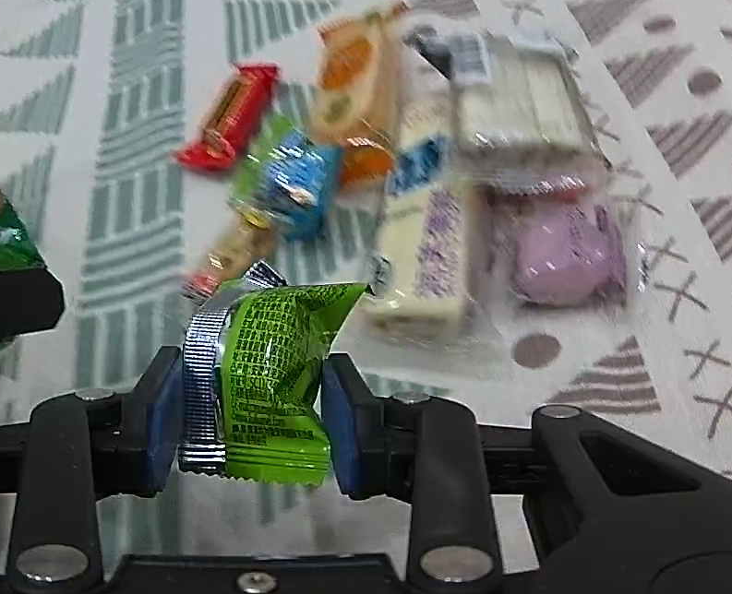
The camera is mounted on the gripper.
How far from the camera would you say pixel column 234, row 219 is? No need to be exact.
About 31cm.
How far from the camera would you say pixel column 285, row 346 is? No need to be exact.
About 14cm.
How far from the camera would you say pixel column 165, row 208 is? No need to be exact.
About 33cm.
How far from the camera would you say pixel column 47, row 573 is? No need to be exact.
About 5cm.
